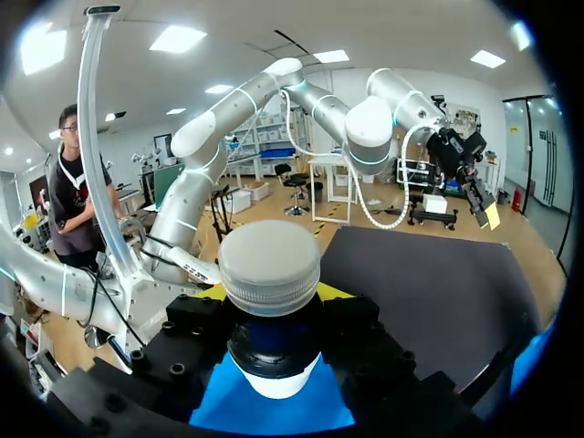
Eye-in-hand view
Input: Point column 177, row 284 or point column 177, row 82, farther from camera? Use a full sentence.
Output: Of the pair point column 177, row 284 and point column 177, row 82, the one farther out is point column 177, row 82.
Input: Point column 137, row 101 or point column 230, row 100, farther from camera? Use a full sentence.
Output: Of the pair point column 137, row 101 and point column 230, row 100, the one farther out is point column 137, row 101.
Input: Point column 211, row 138 or point column 228, row 67, farther from camera? Use a full sentence.
Output: Of the pair point column 211, row 138 and point column 228, row 67, the one farther out is point column 228, row 67.
